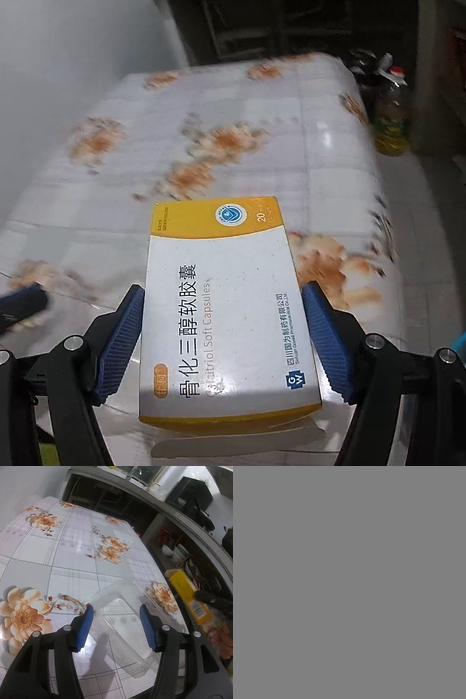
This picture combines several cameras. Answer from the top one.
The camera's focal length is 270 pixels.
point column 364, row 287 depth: 212 mm
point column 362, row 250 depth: 232 mm
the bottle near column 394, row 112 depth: 788 mm
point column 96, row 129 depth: 493 mm
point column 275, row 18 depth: 1008 mm
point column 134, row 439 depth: 169 mm
